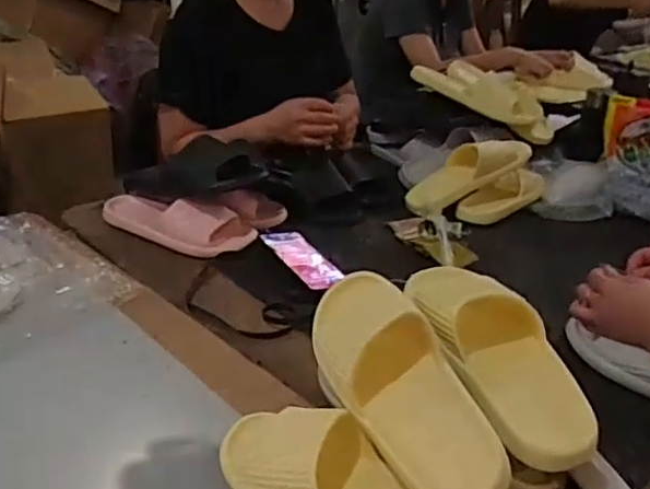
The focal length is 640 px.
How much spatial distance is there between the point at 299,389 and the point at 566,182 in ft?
2.583

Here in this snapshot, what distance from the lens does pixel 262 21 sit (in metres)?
1.319

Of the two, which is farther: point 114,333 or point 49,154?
point 49,154

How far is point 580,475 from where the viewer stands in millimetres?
566

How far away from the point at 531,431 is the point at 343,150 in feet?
2.610

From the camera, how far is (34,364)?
71.7cm

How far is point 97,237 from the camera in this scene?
1.041 metres

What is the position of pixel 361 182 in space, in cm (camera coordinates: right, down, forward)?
(6.8, -11.9, 124.4)

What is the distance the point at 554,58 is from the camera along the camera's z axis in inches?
78.74

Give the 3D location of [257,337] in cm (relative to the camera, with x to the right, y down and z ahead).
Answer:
(-8.8, 12.0, 82.5)

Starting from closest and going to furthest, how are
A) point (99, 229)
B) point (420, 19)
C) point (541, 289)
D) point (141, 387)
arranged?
point (141, 387), point (541, 289), point (99, 229), point (420, 19)

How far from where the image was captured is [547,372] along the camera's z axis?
59.4 centimetres

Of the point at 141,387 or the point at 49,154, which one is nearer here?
the point at 141,387

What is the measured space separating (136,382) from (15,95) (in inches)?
79.45

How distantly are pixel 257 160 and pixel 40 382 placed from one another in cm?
51.0

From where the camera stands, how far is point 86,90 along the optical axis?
8.000ft

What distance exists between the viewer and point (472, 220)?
46.95 inches

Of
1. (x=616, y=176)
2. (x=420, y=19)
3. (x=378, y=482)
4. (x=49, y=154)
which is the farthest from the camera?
(x=49, y=154)

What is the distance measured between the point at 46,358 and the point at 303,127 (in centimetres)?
56.8

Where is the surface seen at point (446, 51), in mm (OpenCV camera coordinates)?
(398, -634, 2160)

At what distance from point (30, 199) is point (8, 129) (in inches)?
10.45

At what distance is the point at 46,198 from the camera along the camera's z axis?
7.882ft
